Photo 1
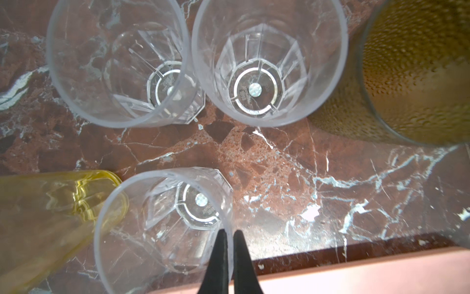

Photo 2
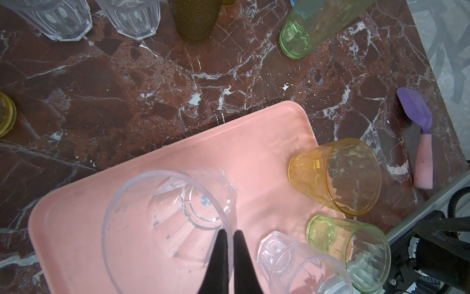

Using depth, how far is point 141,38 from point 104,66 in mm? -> Just about 62 mm.
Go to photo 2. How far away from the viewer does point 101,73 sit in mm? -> Maybe 219 mm.
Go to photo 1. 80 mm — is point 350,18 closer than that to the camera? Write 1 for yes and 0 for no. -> 0
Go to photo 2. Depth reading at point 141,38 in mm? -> About 235 mm.
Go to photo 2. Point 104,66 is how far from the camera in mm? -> The camera is 221 mm from point 104,66.
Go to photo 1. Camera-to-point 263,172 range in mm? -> Looks like 181 mm.
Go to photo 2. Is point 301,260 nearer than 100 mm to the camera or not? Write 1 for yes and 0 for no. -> 0
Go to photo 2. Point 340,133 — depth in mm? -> It's 310 mm away.
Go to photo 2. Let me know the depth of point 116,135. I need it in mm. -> I'd estimate 217 mm.
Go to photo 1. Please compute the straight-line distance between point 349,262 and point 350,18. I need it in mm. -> 239 mm or so.
